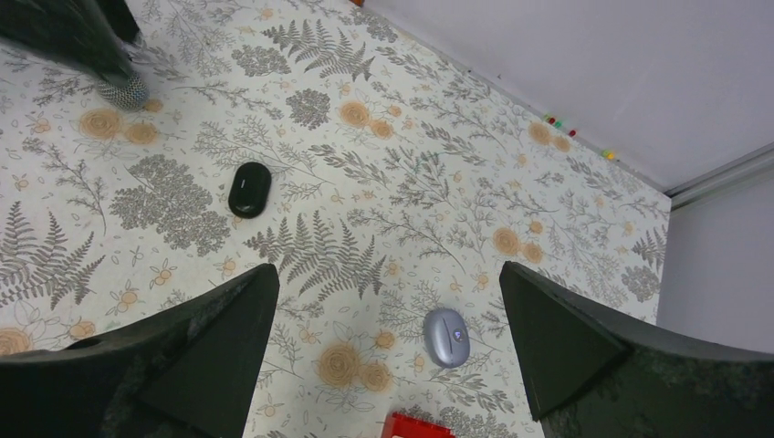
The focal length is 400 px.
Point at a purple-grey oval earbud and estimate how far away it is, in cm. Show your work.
Pixel: (445, 337)
Endpoints: (438, 308), (455, 367)
Size in the image = √((455 - 438)² + (367 - 308)²) = 61 px
Actual size ≈ 6.4 cm
Depth = focal length × actual size / size in the image = 400 × 6.4 / 61 = 42.0 cm
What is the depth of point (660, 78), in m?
0.522
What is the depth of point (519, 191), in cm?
55.7
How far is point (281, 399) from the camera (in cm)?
38.1
